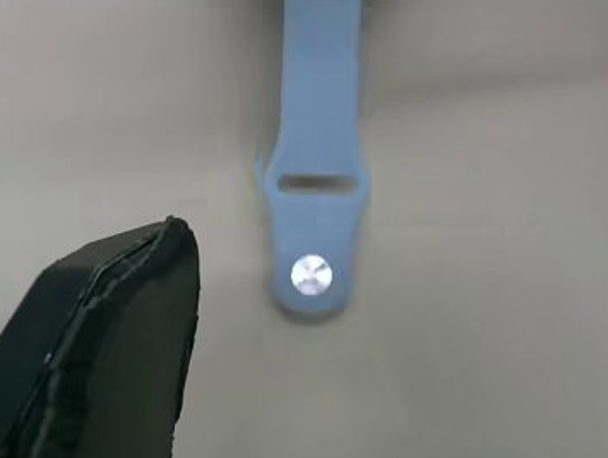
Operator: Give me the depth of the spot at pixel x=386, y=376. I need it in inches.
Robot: ~6.4 in.
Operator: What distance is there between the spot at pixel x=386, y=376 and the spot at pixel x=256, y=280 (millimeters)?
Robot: ~43 mm.
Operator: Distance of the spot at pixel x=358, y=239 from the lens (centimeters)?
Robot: ~18.3 cm.
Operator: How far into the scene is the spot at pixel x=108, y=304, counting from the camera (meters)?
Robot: ~0.069 m.
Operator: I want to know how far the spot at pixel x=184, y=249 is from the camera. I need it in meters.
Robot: ~0.095 m.
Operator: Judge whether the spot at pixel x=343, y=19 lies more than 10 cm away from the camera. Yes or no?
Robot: Yes.
